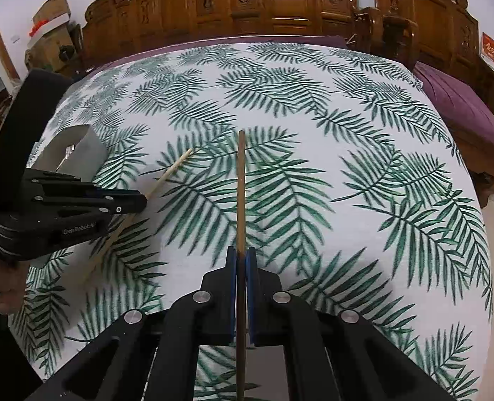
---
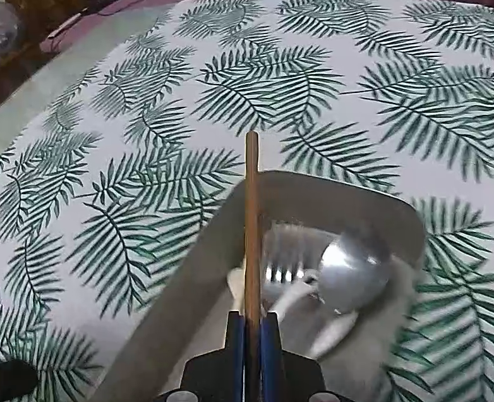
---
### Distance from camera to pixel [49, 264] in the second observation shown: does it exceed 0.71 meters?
No.

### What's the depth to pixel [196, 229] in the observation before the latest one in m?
About 0.188 meters from the camera.

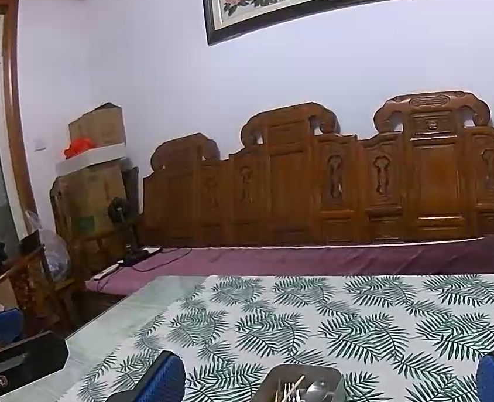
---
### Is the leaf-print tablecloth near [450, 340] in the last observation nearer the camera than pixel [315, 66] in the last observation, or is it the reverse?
The leaf-print tablecloth near [450, 340] in the last observation, it seems.

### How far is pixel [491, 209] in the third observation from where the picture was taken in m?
That's 1.251 meters.

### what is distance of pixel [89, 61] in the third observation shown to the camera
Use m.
The depth is 2.580 meters.

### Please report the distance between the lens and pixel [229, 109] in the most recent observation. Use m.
Estimated at 1.977 meters.

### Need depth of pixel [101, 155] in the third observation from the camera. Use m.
2.194 meters.

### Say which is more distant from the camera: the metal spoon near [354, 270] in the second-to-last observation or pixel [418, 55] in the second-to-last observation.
Pixel [418, 55] in the second-to-last observation is the more distant one.

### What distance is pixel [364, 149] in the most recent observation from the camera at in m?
1.580 meters from the camera.

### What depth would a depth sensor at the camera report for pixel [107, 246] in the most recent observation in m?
Pixel [107, 246] in the most recent observation sits about 2.092 meters away.

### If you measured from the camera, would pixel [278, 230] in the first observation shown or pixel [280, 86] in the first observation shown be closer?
pixel [278, 230] in the first observation shown

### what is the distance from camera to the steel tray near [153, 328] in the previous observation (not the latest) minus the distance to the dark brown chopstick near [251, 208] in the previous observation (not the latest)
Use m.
by 0.051 meters

